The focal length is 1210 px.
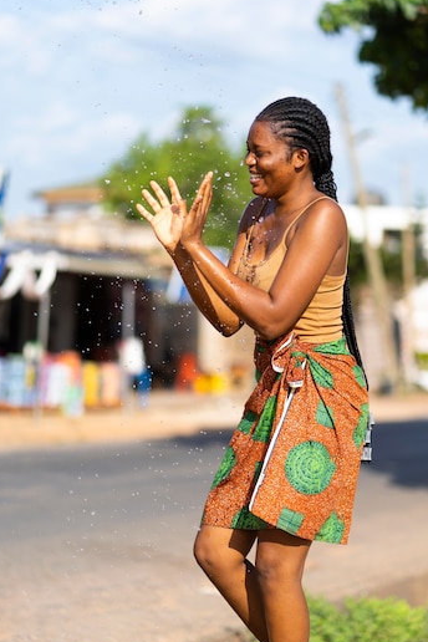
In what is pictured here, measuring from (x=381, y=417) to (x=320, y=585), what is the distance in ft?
66.7

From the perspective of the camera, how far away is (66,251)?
22.8 m

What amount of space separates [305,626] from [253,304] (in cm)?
92

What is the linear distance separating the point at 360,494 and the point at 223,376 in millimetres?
19263

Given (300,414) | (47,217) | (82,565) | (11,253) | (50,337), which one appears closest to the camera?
(300,414)

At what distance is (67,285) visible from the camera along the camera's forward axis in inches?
1177

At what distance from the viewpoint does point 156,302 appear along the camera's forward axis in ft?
95.4

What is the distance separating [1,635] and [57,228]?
2953 centimetres

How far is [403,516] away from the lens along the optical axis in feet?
34.8

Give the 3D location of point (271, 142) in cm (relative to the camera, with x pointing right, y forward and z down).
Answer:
(16, 338, -50)

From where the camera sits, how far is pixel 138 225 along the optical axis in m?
38.1

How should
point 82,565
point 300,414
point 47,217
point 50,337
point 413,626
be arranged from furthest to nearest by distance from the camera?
point 47,217
point 50,337
point 82,565
point 413,626
point 300,414

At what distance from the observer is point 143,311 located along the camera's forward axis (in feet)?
102

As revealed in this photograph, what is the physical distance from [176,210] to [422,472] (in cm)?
1193

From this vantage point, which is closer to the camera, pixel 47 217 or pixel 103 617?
pixel 103 617

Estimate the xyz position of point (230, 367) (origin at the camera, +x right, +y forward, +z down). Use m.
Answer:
(0.44, 31.59, 1.22)

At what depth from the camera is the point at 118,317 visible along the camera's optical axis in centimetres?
3119

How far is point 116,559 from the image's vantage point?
311 inches

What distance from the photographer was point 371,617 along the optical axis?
5486mm

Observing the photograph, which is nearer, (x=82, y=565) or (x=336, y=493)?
(x=336, y=493)

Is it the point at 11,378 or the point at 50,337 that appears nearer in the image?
the point at 11,378

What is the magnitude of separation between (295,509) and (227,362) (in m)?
29.9

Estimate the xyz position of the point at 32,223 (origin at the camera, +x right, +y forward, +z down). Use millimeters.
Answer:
(-5362, 35868, -2893)
